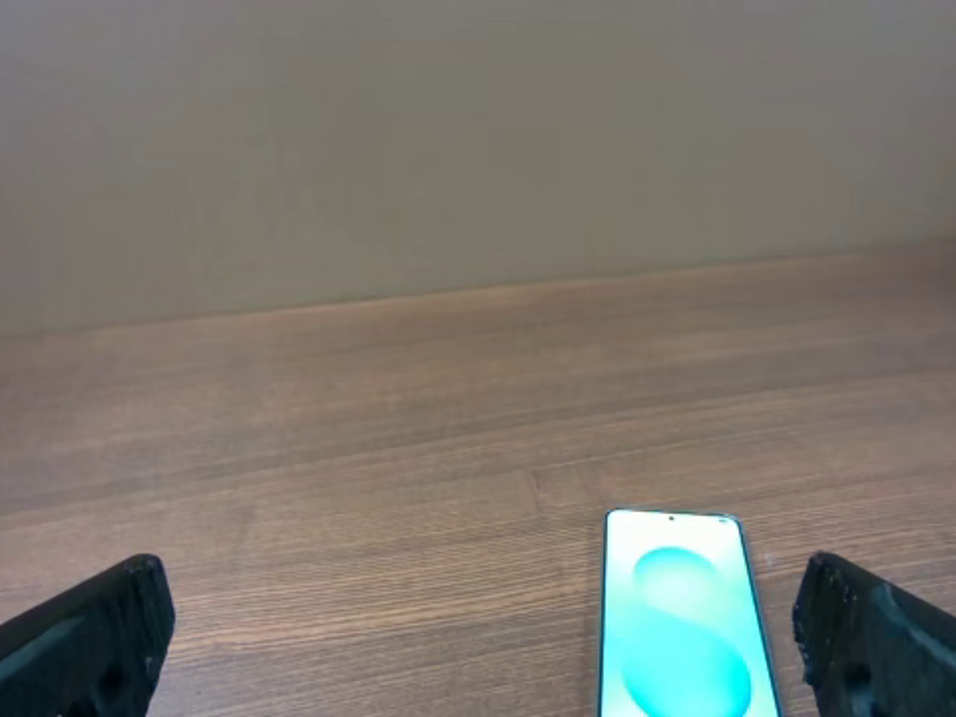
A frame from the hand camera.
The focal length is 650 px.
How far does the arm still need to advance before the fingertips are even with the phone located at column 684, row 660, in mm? 114 millimetres
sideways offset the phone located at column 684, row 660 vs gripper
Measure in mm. 81 millimetres to the right
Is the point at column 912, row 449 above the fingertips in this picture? yes
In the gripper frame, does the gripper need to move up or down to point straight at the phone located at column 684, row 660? down
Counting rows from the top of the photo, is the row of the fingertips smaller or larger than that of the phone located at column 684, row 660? smaller
